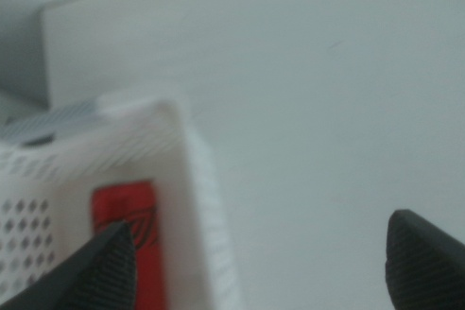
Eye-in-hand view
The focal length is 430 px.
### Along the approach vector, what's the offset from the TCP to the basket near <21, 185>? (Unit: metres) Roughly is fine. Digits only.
0.20

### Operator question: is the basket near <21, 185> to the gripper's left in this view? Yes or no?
Yes

